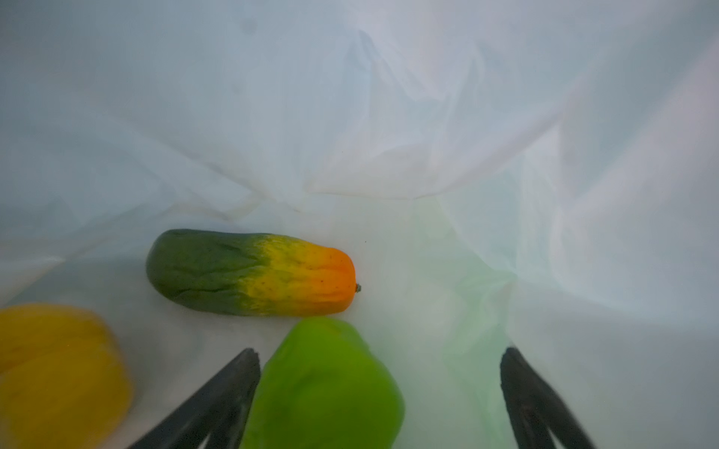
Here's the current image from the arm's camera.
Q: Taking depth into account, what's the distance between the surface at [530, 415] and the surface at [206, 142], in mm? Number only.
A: 300
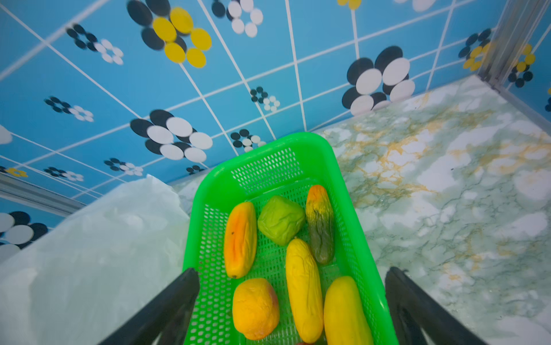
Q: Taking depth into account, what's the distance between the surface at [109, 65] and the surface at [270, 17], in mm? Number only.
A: 299
